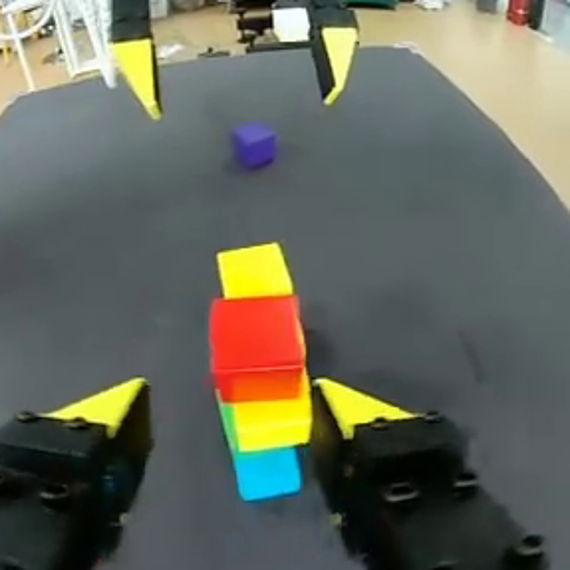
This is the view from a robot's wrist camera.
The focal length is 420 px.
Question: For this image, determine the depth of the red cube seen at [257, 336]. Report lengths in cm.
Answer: about 13.7 cm

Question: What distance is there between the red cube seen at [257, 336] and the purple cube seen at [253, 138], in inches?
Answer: about 11.0 in

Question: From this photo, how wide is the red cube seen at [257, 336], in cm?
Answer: about 3.1 cm

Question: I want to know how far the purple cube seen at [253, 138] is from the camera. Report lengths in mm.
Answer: about 387 mm

